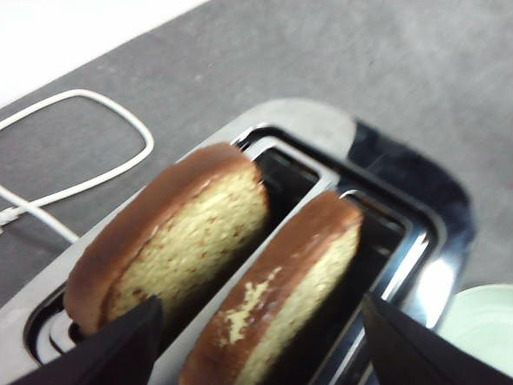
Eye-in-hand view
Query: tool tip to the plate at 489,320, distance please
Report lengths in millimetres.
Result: 325 mm
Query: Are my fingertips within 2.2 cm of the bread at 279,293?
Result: Yes
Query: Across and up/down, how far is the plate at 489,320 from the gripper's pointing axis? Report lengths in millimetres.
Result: Right 206 mm, then down 151 mm
